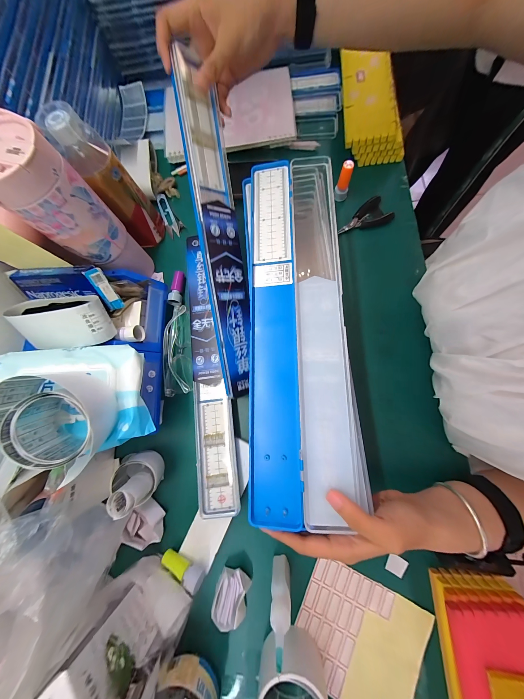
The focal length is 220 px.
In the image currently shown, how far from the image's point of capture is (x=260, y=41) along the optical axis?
0.266m

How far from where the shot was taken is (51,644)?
177 mm

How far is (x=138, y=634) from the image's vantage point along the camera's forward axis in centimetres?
23.0

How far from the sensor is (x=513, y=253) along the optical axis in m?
0.183

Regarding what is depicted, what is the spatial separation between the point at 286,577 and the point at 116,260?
0.484 metres

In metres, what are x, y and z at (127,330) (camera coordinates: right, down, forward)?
(-0.189, -0.027, 0.312)

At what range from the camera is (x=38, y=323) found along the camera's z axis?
27.1cm

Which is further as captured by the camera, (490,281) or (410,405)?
(410,405)

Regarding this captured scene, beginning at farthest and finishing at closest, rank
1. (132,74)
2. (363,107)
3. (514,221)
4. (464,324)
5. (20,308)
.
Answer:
(132,74), (363,107), (20,308), (464,324), (514,221)

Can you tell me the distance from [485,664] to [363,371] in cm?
33.0

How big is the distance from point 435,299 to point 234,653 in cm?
50.8

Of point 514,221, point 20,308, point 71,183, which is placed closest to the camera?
point 514,221

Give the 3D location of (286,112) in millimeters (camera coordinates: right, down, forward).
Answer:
(47, -457, 427)

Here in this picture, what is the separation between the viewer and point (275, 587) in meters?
0.256

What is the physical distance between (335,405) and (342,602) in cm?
26.8

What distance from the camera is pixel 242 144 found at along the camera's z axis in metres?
0.424

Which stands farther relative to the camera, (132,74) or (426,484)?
(132,74)

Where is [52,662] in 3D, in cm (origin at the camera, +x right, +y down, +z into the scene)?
(-16.6, 24.8, 17.6)

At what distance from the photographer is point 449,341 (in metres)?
0.237

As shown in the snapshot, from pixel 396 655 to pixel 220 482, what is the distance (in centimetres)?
29.6

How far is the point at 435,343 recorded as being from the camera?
0.257 m

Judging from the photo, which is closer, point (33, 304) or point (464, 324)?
point (464, 324)

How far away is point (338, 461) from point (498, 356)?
169 millimetres
